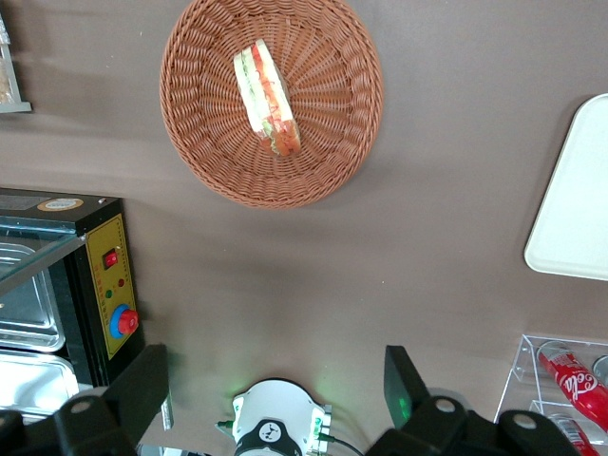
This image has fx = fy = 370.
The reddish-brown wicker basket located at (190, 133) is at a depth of 523 mm.
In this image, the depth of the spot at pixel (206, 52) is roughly 501 mm.
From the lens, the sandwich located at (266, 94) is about 432 mm away.
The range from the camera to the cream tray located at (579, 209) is 540 mm.
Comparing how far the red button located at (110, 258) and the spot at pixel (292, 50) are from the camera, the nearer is the spot at pixel (292, 50).
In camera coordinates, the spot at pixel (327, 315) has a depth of 663 mm.
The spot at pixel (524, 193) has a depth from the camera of 541 mm.
